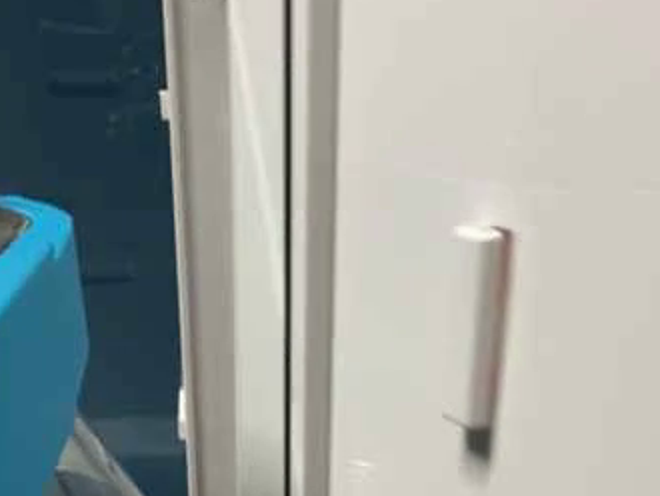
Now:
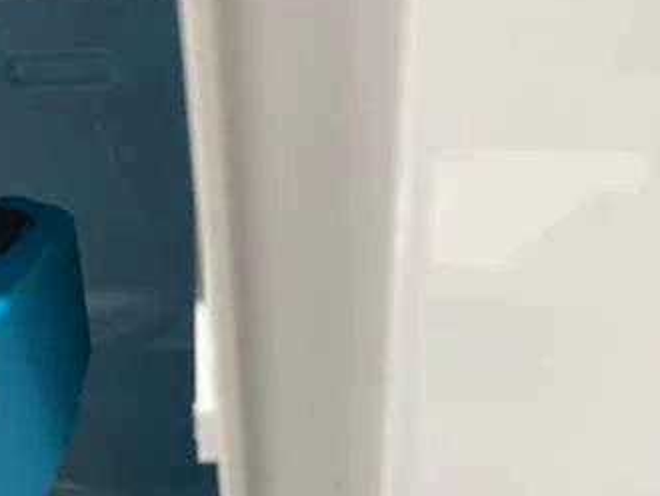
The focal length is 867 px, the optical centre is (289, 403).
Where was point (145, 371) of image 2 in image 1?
[144, 458]
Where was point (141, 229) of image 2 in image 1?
[146, 365]
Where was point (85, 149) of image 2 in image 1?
[114, 317]
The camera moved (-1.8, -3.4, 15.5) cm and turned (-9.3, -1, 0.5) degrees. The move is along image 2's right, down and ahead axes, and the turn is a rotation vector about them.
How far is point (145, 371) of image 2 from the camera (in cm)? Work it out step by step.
Same point in image 1: (144, 458)
Lens distortion: small
With the camera's turn undone = (144, 458) rotated by (9.3, 1, -0.5) degrees = (159, 318)
Parallax in y = 318 - 371 = -53 px
Pixels from centre = 318 - 403 = -85 px
Depth = (focal length * move down - pixels from centre * move ahead) / parallax = (867 * (-3.4) - (-85) * 15.5) / (-53) = (-2947.8 - (-1317.5)) / (-53) = -1630.3 / (-53) = 30.8 cm
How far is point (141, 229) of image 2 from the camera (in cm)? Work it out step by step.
Same point in image 1: (146, 365)
Lens distortion: small
With the camera's turn undone = (146, 365) rotated by (9.3, 1, -0.5) degrees = (158, 223)
Parallax in x = 158 - 141 = 17 px
Pixels from centre = 158 - 289 = -131 px
Depth = (focal length * move right - pixels from centre * move ahead) / parallax = (867 * (-1.8) - (-131) * 15.5) / 17 = (-1560.6 - (-2030.5)) / 17 = 469.9 / 17 = 27.6 cm
